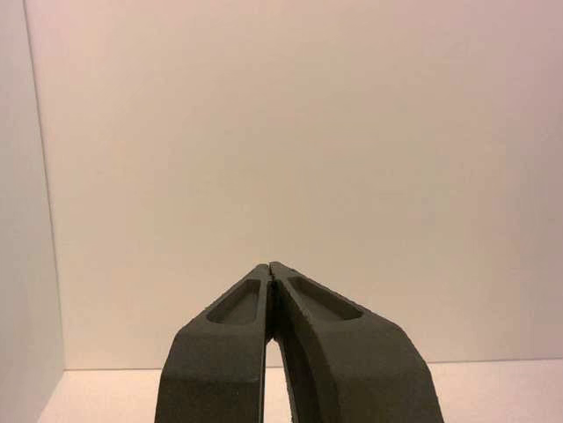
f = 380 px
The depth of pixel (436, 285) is 62.5 centimetres.
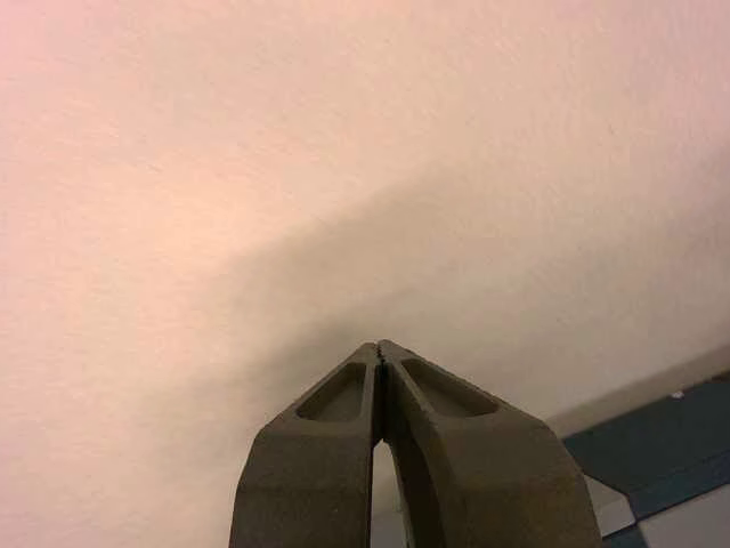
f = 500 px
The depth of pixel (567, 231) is 26.4 centimetres.
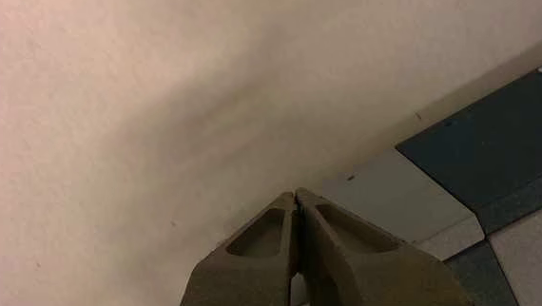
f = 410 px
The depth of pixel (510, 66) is 19.2 centimetres.
